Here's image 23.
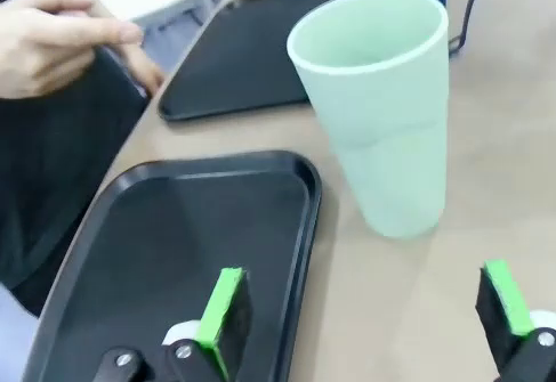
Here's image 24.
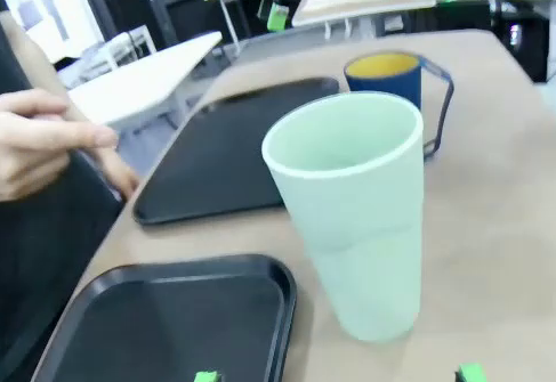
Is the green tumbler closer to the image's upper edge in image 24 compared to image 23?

no

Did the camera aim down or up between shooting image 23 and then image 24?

up

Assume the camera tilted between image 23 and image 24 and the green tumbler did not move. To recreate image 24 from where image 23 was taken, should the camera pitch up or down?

up

